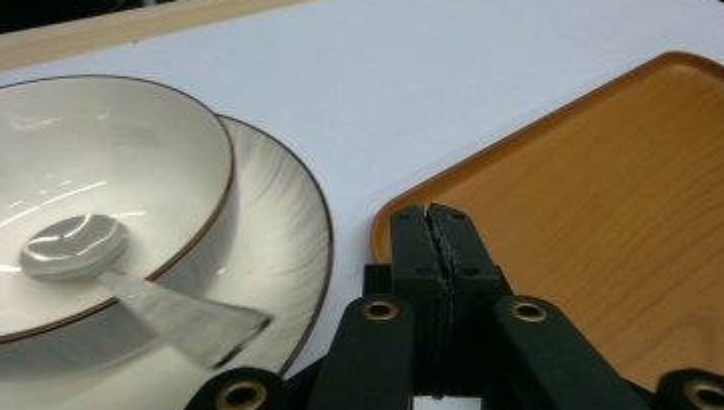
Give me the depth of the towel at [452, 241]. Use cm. This photo doesn't show any towel.
Roughly how far is the pale spoon at [113, 274] from the surface at [89, 153] in the actual scene in cm? 5.2 cm
